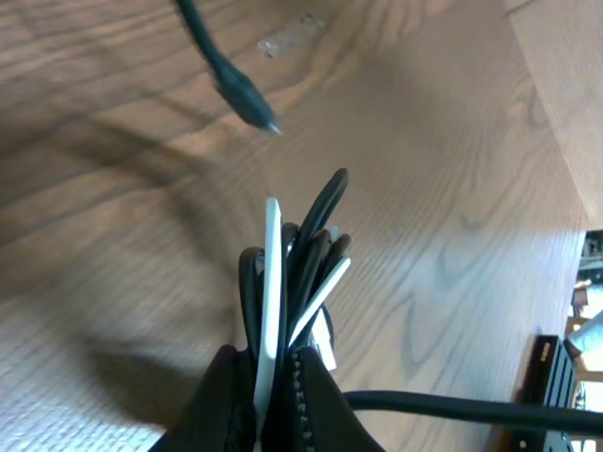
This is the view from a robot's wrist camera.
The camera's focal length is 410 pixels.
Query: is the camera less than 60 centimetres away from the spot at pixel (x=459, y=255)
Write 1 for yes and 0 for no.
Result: 1
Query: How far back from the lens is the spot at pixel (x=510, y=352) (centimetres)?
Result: Approx. 45.5 centimetres.
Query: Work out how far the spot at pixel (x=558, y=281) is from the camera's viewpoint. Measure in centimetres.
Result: Approx. 60.3 centimetres.
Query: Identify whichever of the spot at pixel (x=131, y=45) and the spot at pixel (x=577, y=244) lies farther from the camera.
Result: The spot at pixel (x=577, y=244).
